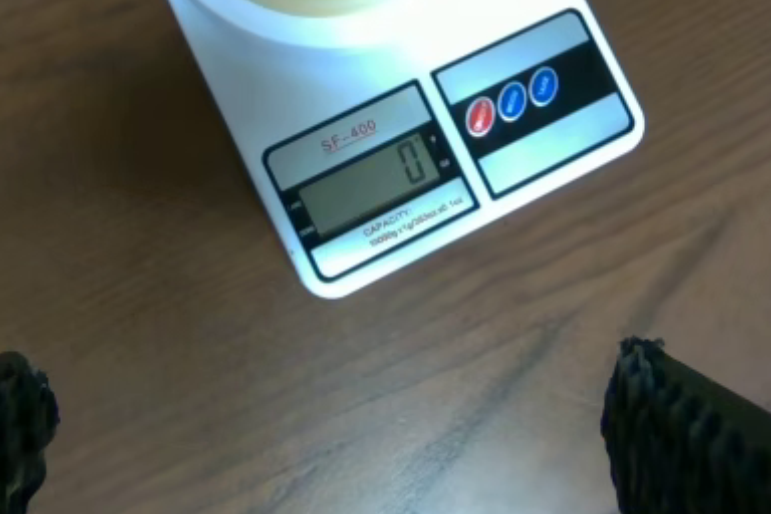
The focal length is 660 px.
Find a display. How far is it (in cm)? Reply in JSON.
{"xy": [396, 171], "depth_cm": 25.0}
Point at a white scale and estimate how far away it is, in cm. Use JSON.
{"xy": [418, 109], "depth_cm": 25.3}
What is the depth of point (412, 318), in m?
0.254
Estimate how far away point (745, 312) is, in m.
0.260
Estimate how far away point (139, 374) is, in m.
0.246
